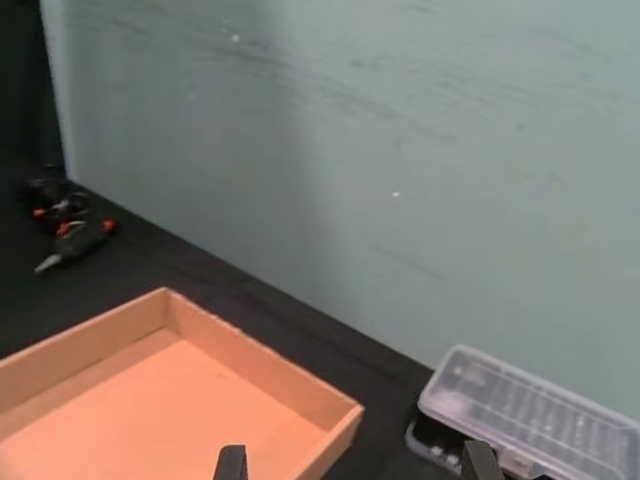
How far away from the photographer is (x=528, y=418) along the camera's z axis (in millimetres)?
380

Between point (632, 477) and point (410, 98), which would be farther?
point (410, 98)

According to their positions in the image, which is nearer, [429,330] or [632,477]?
[632,477]

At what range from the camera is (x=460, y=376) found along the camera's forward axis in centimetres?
40.7

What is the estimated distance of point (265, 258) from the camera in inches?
37.05

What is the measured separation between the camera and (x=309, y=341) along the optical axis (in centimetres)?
49.1

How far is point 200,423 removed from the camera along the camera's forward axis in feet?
1.24

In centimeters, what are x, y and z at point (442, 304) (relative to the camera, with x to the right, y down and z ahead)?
(17.7, 9.4, 76.9)

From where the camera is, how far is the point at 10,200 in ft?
2.03

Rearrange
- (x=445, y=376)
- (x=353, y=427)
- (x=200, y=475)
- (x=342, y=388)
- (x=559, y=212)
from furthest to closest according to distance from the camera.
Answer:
(x=559, y=212) > (x=342, y=388) > (x=445, y=376) > (x=353, y=427) > (x=200, y=475)

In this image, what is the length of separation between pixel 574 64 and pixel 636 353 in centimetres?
34.9

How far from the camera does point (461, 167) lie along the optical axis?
696 millimetres

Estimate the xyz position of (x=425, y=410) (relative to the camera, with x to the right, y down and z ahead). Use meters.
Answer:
(0.075, 0.121, 0.374)

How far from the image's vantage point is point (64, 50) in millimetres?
1084

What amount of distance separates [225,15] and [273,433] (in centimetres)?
67.3

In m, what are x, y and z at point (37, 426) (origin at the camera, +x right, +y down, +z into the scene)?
(-0.190, 0.126, 0.348)

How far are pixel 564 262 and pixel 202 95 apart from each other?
24.43 inches

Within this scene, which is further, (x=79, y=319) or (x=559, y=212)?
(x=559, y=212)

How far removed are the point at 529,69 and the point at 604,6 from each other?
0.299ft

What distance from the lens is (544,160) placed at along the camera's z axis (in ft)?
2.09

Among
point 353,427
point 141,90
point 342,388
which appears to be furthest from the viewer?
point 141,90

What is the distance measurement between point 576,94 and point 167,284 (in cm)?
48.6

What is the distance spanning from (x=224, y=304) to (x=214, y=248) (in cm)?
50.5
